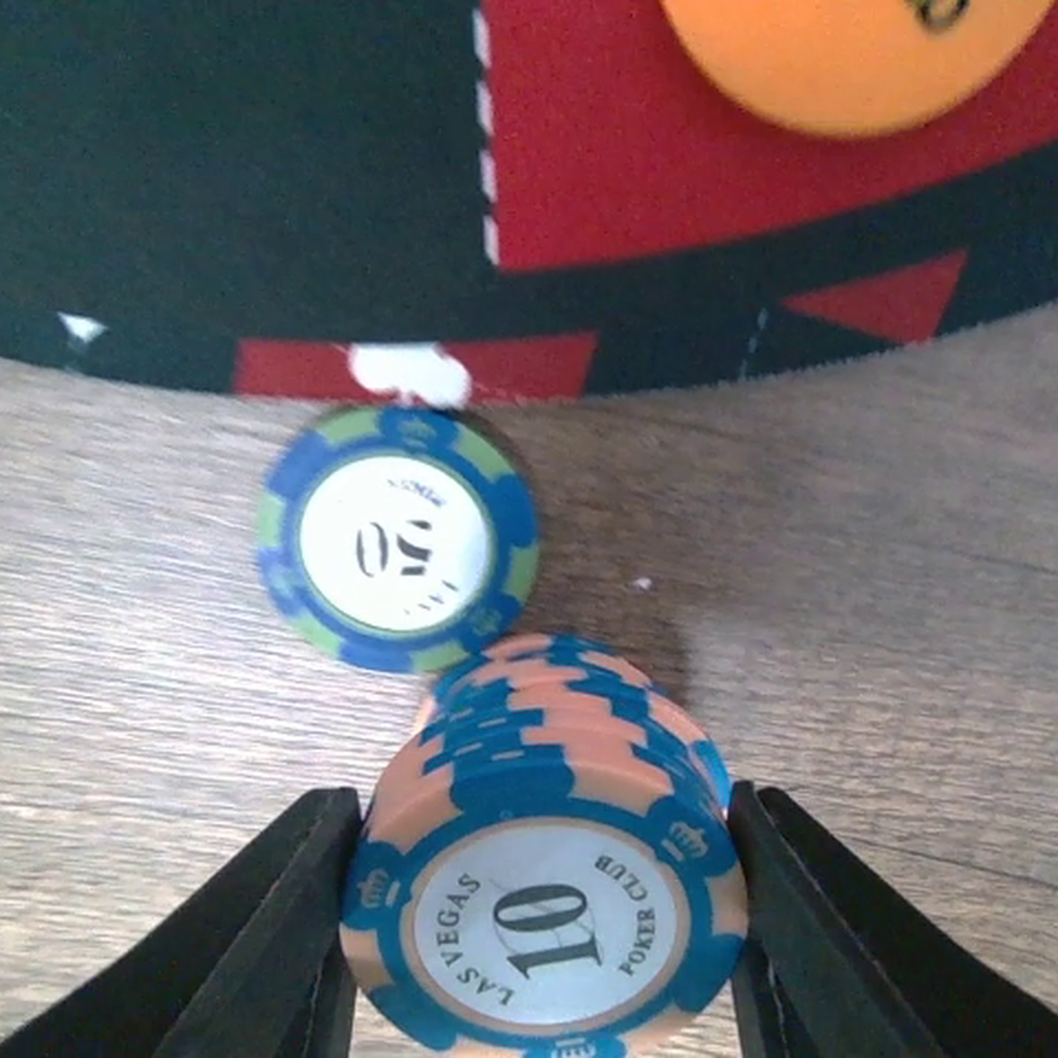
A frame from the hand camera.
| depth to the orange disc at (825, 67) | 98 mm. |
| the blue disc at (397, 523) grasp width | 39 mm. |
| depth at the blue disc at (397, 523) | 120 mm. |
